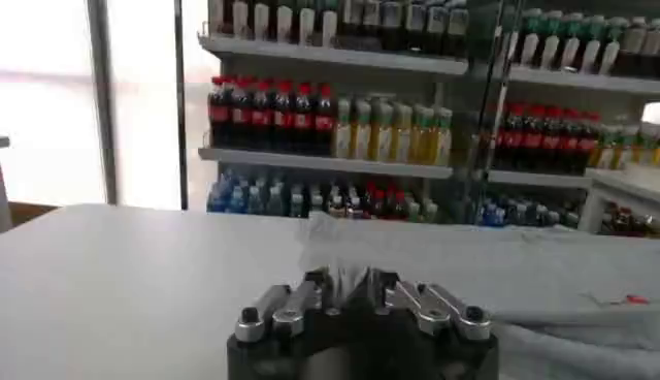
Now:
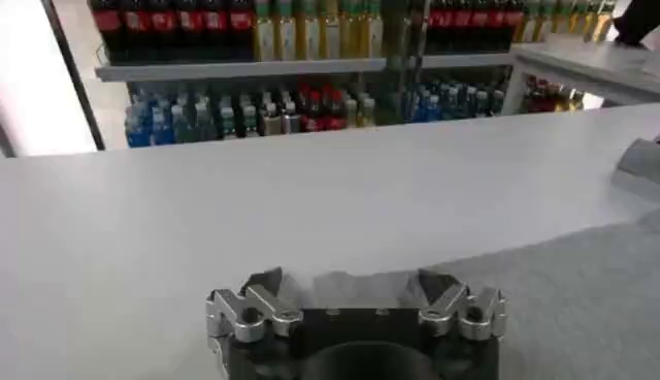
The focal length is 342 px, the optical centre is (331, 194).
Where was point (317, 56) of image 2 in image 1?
[386, 159]
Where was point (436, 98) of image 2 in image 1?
[503, 212]
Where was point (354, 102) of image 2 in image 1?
[417, 205]
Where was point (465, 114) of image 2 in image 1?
hidden
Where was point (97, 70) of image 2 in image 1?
[200, 149]
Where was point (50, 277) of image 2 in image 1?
[126, 301]
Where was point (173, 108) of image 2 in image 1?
[251, 189]
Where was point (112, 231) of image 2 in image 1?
[182, 275]
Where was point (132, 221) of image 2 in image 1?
[200, 269]
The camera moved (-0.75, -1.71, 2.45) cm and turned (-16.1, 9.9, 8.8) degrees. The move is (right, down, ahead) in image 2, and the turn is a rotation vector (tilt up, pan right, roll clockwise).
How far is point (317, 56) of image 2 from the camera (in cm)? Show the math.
Match in image 1: (386, 159)
Lens distortion: small
Corrected for the turn = (386, 159) rotated by (16.1, -9.9, -8.8) degrees = (314, 53)
Disparity in x = 314 - 317 = -3 px, too small to triangulate
Depth ≈ 112.3 cm
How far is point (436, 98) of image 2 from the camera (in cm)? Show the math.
Match in image 1: (503, 212)
Lens distortion: small
Corrected for the turn = (503, 212) rotated by (16.1, -9.9, -8.8) degrees = (432, 95)
Disparity in x = 432 - 436 = -4 px, too small to triangulate
Depth ≈ 129.5 cm
